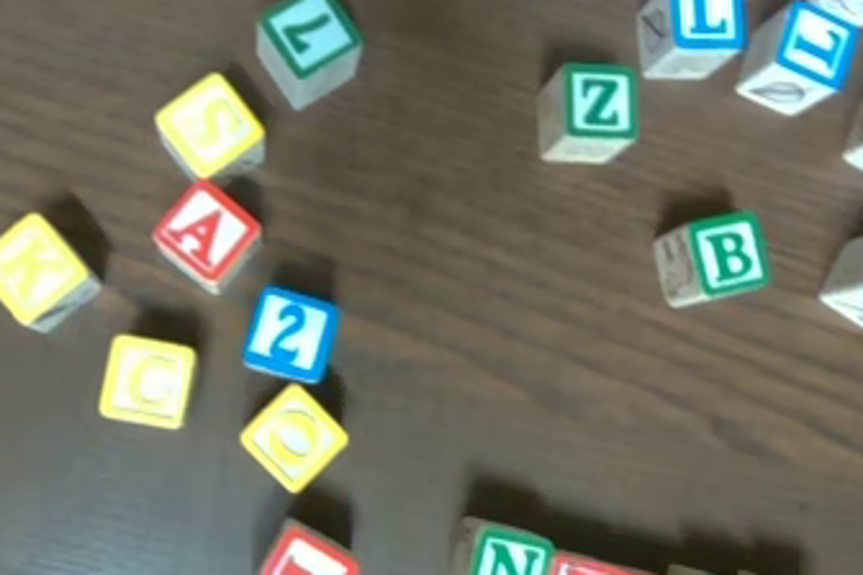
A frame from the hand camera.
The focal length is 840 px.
Operator: How wide does the hand have to open to take the yellow-faced block at x=294, y=437? In m, please.
Robot: 0.030m
Operator: Measure the width of the yellowish block at x=214, y=134 from the image. In m, please.
Robot: 0.033m
Operator: Find the depth of the red-framed cube at x=309, y=568. In m, please.
Robot: 0.305m
Operator: What's the camera depth reading for the yellowish block at x=214, y=134? In m, please.
Robot: 0.309m
